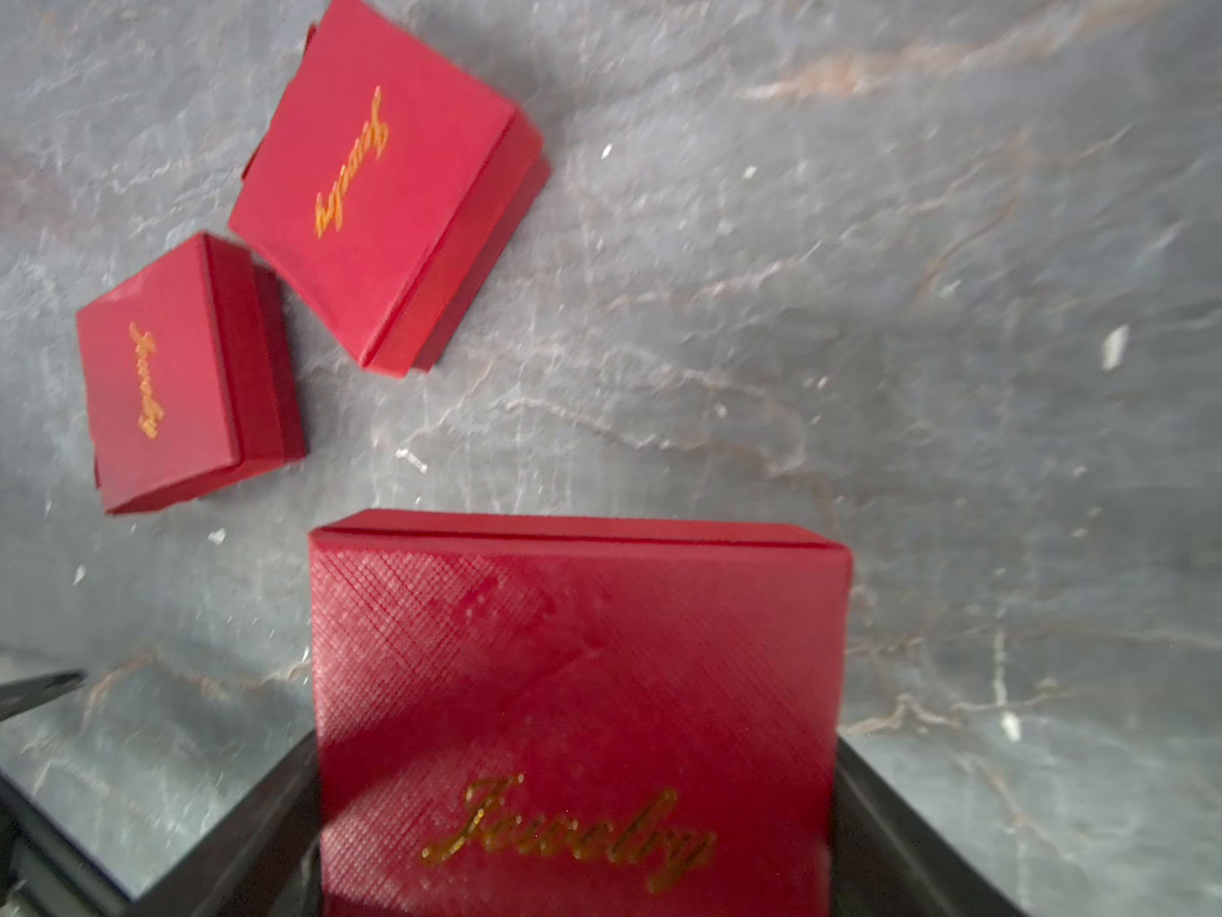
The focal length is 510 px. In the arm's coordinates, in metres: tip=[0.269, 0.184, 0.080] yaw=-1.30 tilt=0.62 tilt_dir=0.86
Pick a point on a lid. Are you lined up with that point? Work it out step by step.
Lid: at (577, 657)
Going straight down, the gripper lands at: (569, 749)
Gap right in the picture ≈ 0.008 m
Gap up in the picture ≈ 0.022 m
Picture right, in the arm's axes = (cos(yaw), sin(yaw)) = (cos(-1.30), sin(-1.30)) = (0.267, -0.964)
Picture up, in the arm's axes = (-sin(yaw), cos(yaw)) = (0.964, 0.267)
Move = gap right × picture right + gap up × picture up = 0.008 × (0.267, -0.964) + 0.022 × (0.964, 0.267) = (0.023, -0.002) m
New position = tip + move = (0.269, 0.184) + (0.023, -0.002) = (0.292, 0.182) m
Length of the move = √(0.023² + (-0.002)²) = 0.023 m
Lined up (within 0.02 m)? 0.023 ≥ 0.02, so no
